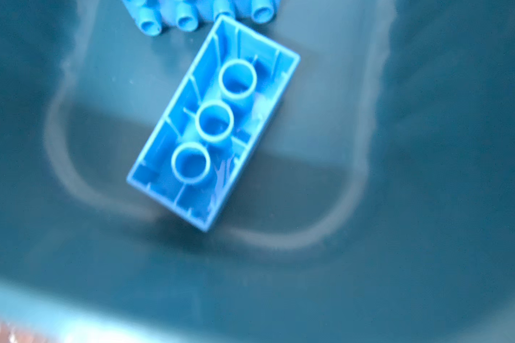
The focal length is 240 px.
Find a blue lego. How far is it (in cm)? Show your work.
Position in the image: (195, 153)
Opposite edges: (166, 206), (261, 35)
Apparent span = sqrt((261 - 166)^2 + (206 - 35)^2) = 196 px
Actual span: about 6.5 cm
Depth = focal length * actual span / apparent span = 240 * 6.5 / 196 = 8.0 cm
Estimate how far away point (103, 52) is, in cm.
11.2
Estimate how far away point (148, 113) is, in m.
0.109
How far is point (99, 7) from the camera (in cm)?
11.3
